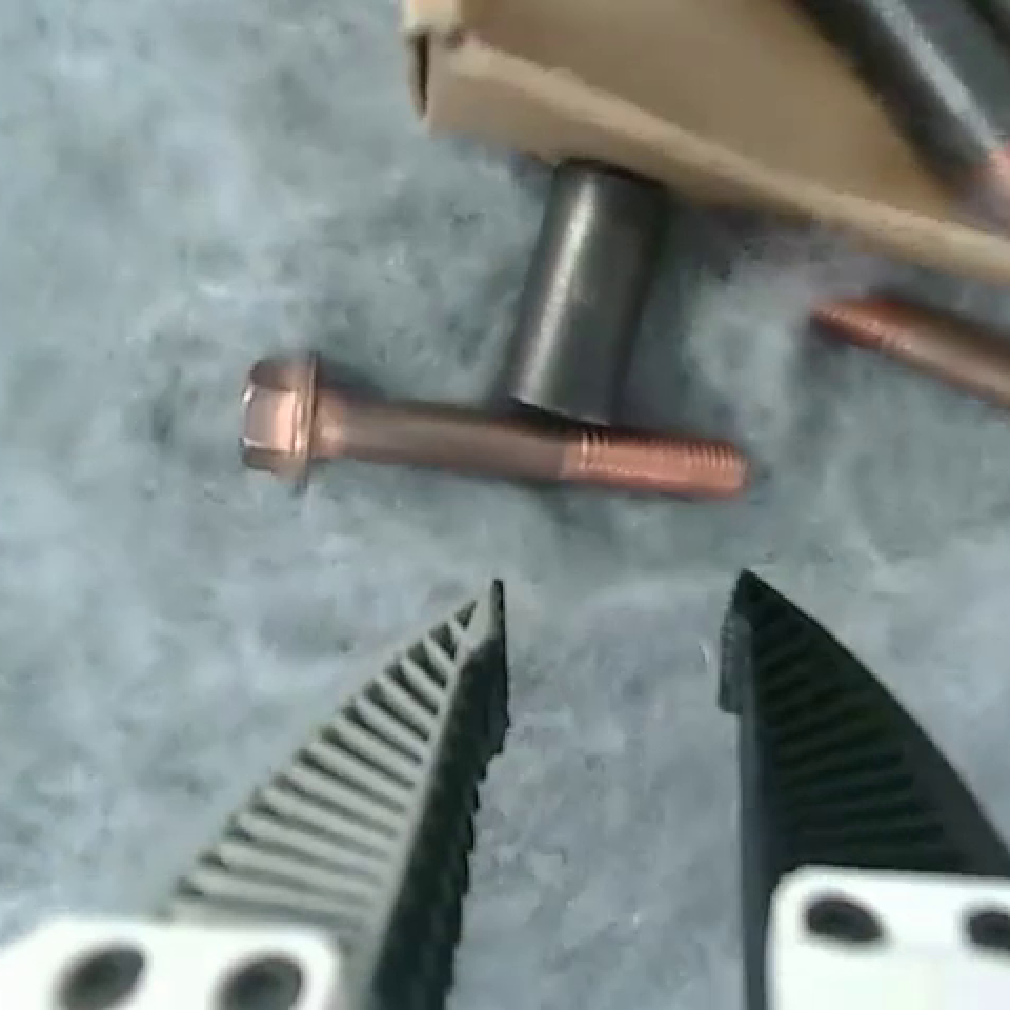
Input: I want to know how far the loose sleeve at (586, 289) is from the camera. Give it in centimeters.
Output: Roughly 12.9 centimeters.
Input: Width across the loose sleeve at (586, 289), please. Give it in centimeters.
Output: It's about 1.7 centimeters across.
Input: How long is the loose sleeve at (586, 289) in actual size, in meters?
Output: 0.034 meters end to end.
